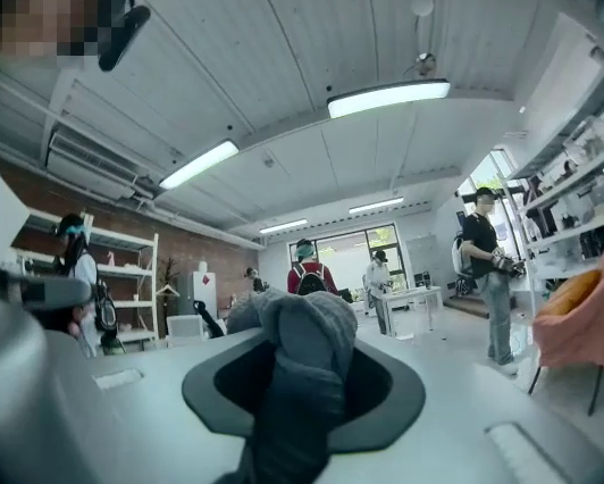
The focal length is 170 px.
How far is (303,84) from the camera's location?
4.273ft

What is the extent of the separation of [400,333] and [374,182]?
9.325 ft

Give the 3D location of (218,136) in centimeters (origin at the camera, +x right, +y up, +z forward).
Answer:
(-100.2, 125.1, 176.7)

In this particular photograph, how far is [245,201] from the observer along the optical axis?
337.3 centimetres

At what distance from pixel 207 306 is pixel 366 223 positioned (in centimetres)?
454.5

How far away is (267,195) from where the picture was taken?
10.757 ft

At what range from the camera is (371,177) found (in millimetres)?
2998

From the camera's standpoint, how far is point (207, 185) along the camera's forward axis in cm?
263.4

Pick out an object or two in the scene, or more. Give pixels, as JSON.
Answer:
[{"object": "cloth", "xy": [290, 411]}]

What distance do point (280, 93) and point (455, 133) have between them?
2.568 metres

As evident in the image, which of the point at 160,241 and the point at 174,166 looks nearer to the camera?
the point at 174,166

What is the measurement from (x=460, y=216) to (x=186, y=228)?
7076 mm

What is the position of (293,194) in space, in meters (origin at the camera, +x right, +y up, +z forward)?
(-0.173, 0.940, 3.357)

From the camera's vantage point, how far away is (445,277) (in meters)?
3.724

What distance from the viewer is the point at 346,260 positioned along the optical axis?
5.049 m

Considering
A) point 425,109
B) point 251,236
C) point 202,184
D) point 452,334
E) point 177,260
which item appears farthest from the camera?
point 251,236

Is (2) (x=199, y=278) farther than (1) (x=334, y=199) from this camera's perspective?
No

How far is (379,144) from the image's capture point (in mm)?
2164
